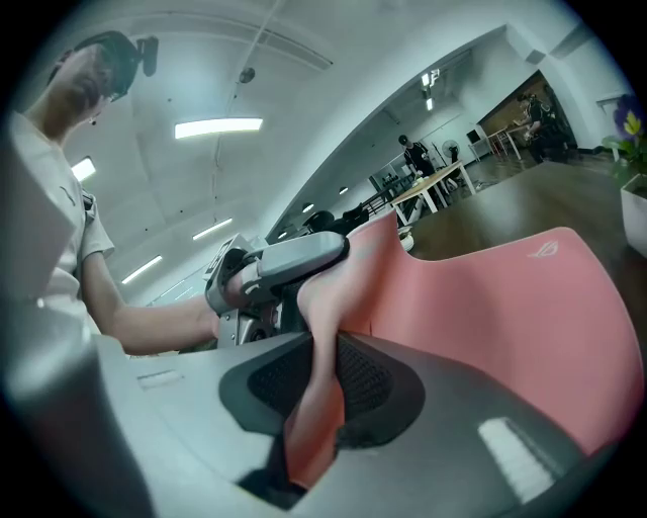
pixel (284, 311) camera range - 0.145 m
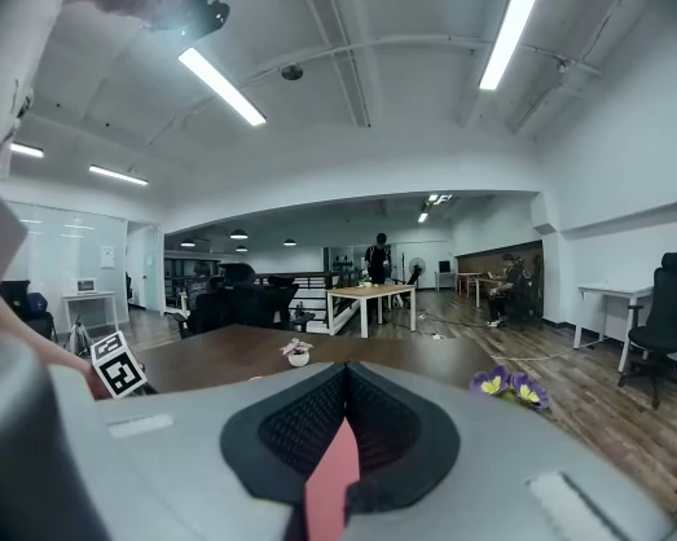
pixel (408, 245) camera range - 5.243 m
